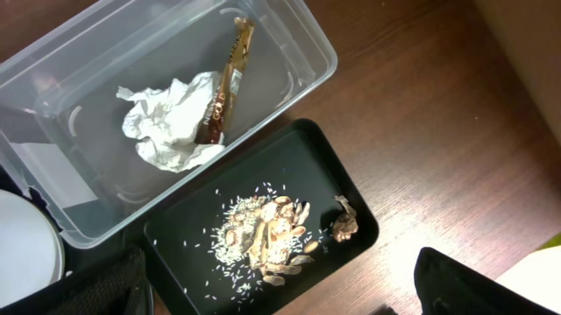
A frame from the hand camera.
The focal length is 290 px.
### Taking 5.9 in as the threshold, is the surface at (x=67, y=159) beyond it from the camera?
yes

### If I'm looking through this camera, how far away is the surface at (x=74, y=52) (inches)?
Maybe 11.9 in.

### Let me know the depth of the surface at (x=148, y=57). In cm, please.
Somewhere near 37.2 cm.

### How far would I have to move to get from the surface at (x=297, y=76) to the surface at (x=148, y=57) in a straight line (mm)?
It comes to 199 mm.

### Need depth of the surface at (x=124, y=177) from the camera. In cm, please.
Depth: 36.4 cm.

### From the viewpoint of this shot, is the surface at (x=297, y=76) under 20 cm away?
no

